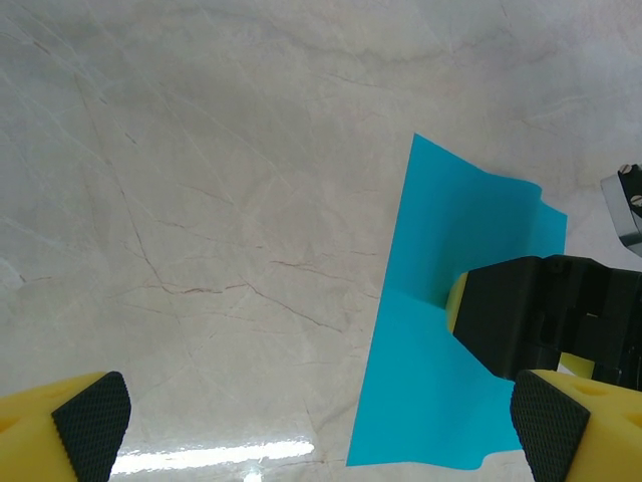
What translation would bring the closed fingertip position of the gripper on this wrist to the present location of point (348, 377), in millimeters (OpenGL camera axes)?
(17, -36, -117)

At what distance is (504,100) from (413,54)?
89 mm

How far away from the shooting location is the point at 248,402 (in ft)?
0.59

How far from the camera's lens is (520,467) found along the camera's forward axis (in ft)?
0.98

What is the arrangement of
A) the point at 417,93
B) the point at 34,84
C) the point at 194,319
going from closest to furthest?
the point at 34,84
the point at 194,319
the point at 417,93

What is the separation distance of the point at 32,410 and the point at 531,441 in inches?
3.98

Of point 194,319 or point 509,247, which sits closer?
point 194,319

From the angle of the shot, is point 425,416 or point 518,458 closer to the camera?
point 425,416

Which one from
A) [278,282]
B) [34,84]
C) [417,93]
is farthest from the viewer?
[417,93]

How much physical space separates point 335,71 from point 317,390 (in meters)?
0.16

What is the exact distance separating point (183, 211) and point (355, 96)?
108 mm

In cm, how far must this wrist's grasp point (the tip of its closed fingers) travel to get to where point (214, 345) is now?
9.0

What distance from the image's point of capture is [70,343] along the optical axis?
14.2 centimetres

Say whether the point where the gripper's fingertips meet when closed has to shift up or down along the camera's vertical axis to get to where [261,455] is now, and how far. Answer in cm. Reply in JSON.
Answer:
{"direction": "down", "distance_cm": 6.5}

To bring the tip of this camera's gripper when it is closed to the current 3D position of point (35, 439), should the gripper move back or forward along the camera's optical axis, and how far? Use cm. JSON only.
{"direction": "back", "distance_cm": 2.8}

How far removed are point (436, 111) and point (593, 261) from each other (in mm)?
119

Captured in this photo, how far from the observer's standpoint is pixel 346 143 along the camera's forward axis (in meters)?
0.20

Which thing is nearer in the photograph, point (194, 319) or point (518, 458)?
point (194, 319)

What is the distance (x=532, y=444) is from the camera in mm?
85

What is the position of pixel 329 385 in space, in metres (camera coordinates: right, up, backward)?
(0.007, -0.074, -0.203)

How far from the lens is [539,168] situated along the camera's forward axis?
11.80 inches

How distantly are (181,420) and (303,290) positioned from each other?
0.253 ft

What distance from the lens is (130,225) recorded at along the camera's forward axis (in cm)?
15.1

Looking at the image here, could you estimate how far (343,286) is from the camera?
8.09 inches

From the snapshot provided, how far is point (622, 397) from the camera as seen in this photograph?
0.241 feet

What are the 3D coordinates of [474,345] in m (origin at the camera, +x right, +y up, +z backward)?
(0.081, -0.053, -0.200)

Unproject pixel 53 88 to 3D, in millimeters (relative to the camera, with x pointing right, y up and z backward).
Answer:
(-92, 54, -137)
